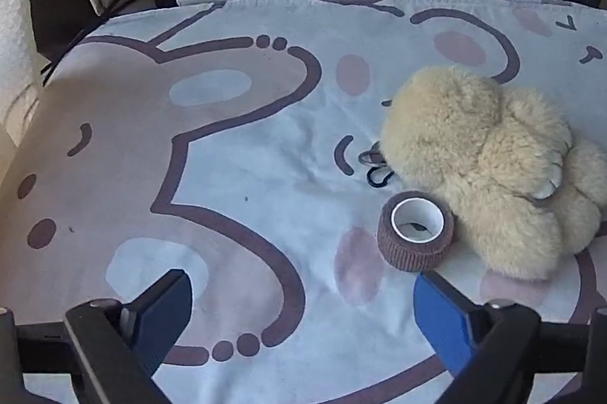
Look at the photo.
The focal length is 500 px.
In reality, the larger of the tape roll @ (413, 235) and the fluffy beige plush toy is the fluffy beige plush toy.
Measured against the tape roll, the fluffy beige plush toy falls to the right in the image.
